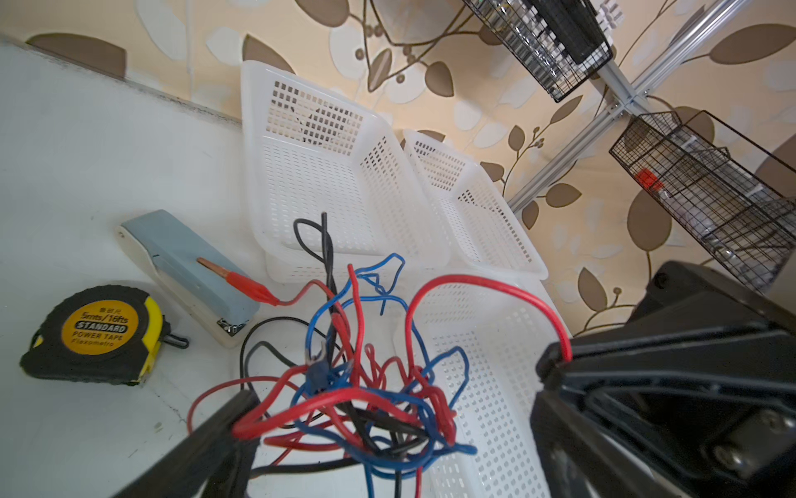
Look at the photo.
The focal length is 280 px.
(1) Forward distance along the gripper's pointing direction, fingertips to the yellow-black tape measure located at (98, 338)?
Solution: ~4.0 inches
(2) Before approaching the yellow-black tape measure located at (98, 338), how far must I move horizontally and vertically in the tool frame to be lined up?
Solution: left by 8.9 inches, then down by 2.5 inches
